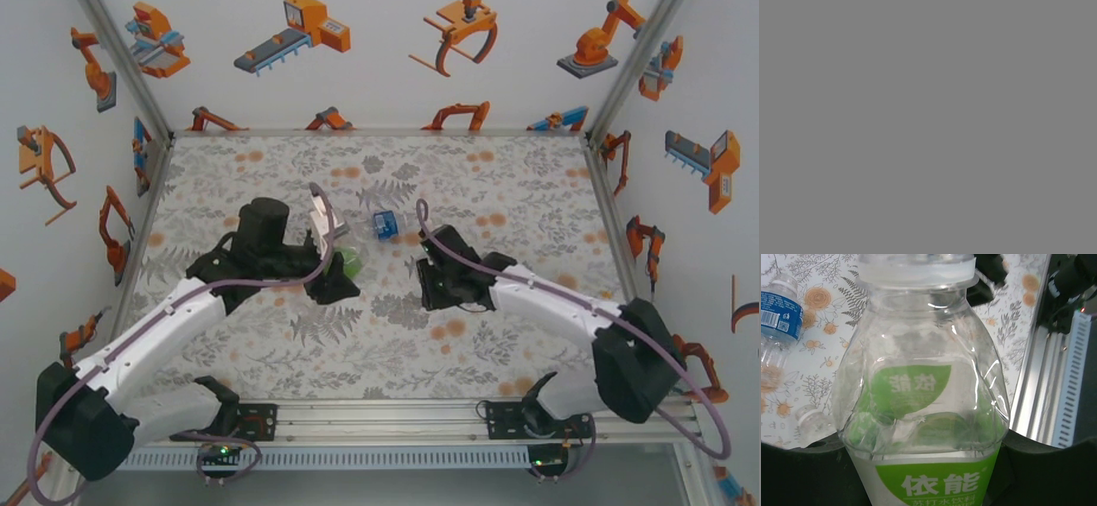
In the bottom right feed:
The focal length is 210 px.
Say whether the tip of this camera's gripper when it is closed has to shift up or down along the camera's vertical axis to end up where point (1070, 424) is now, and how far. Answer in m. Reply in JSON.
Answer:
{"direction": "down", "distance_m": 0.062}

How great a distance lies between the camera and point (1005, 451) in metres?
0.039

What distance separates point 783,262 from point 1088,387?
59.4 centimetres

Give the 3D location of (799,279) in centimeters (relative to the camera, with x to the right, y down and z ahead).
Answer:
(-21.0, -16.7, 33.6)

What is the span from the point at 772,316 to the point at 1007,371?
366 millimetres

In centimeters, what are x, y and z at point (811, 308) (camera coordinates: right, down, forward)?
(-18.6, -11.6, 32.9)

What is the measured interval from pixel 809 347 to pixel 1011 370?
0.343 meters

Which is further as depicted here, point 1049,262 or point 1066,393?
point 1049,262

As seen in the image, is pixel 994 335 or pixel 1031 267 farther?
pixel 1031 267

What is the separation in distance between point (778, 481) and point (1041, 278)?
53.4 cm

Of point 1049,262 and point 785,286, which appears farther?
point 1049,262

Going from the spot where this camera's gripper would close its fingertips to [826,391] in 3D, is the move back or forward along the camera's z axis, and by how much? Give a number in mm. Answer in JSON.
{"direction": "forward", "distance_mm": 159}

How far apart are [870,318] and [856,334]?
0.036 m

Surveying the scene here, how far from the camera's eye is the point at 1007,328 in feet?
1.282

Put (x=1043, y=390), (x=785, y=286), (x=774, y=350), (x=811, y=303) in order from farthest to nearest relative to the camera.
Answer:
(x=1043, y=390) → (x=811, y=303) → (x=774, y=350) → (x=785, y=286)

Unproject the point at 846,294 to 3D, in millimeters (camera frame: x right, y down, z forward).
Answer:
(-136, -146, 345)

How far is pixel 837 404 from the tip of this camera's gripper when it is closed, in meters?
0.207

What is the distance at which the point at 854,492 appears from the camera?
6.2 centimetres

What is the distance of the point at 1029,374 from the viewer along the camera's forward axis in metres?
0.379

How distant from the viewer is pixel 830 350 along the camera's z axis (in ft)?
1.056

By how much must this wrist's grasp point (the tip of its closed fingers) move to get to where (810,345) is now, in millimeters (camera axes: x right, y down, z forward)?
(-183, -73, 168)

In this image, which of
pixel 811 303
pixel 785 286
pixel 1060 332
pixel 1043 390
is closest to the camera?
pixel 785 286

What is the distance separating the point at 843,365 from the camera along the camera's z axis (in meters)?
0.316

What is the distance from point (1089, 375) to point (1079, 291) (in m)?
0.165

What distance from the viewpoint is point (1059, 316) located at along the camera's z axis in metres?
0.406

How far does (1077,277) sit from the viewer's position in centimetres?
36.9

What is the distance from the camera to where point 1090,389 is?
0.398m
